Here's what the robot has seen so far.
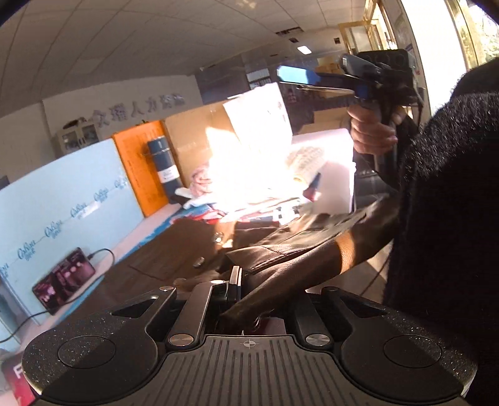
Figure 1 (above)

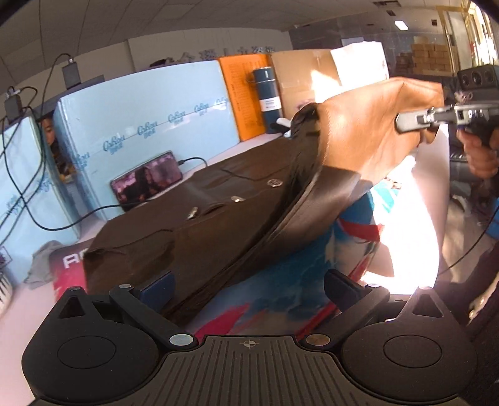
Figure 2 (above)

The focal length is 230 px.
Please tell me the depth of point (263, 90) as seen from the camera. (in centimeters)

~64.0 cm

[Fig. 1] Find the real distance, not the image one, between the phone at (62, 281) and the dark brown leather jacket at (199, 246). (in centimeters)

~31.8 cm

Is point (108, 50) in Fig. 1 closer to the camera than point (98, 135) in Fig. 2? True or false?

false

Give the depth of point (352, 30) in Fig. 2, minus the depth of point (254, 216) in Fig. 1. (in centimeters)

333.3 cm

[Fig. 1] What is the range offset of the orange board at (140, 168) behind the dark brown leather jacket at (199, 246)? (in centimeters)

~26.0 cm

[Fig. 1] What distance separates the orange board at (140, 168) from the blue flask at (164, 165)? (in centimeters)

~7.7 cm

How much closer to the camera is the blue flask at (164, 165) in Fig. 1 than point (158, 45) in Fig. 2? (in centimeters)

248.3 cm

